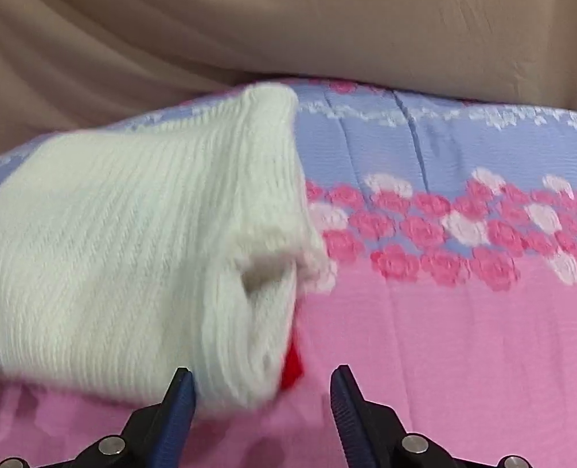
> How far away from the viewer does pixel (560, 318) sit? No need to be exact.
Approximately 17 centimeters.
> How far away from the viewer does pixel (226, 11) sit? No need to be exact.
Approximately 38 centimeters.
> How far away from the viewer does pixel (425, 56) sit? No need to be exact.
Approximately 41 centimeters.
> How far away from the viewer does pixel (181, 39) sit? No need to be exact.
Approximately 42 centimeters.
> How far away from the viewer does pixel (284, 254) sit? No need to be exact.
Approximately 13 centimeters.
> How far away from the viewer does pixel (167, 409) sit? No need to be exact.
Approximately 8 centimeters.
